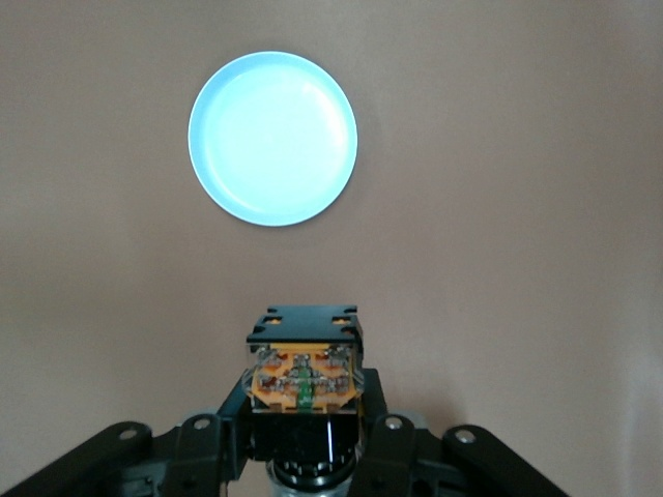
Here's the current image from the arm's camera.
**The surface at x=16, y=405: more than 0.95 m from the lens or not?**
nope

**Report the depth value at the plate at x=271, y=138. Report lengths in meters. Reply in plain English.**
Looks like 0.455 m.

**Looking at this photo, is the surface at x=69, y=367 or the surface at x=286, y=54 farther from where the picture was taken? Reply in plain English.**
Looks like the surface at x=69, y=367.

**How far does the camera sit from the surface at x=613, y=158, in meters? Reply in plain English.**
0.462 m from the camera.

